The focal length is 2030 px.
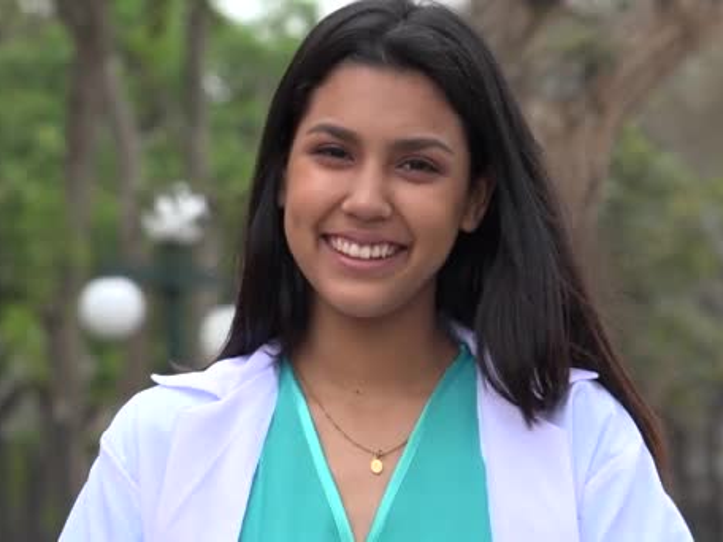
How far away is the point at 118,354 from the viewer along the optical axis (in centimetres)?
2316

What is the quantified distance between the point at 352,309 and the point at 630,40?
4.18 metres

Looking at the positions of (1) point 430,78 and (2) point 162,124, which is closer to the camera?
(1) point 430,78

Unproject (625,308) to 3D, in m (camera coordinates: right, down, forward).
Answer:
(0.49, 0.07, 3.75)

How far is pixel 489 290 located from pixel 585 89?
155 inches

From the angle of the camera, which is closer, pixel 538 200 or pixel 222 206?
pixel 538 200

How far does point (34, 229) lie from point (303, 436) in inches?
642

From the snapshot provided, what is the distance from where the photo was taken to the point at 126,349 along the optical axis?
1492 centimetres

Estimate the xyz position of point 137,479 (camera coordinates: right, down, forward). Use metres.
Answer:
(-0.30, 0.28, 2.76)

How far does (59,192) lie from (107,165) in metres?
2.80

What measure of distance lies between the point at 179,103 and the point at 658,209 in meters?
6.24

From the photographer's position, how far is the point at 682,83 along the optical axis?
83.5 feet

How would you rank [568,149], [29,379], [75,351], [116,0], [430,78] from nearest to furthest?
[430,78] → [568,149] → [75,351] → [116,0] → [29,379]

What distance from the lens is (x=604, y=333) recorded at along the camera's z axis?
2.96m

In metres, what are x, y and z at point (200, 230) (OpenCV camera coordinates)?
(-1.12, -0.28, 14.19)

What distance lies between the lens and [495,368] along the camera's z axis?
2.82 metres

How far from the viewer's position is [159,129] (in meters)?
18.1

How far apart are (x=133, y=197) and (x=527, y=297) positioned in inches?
470

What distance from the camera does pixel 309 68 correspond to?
280 cm

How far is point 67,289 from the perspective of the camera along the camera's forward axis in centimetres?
1463

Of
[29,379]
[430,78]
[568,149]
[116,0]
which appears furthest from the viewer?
[29,379]

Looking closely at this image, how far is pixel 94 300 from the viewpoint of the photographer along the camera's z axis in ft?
45.3
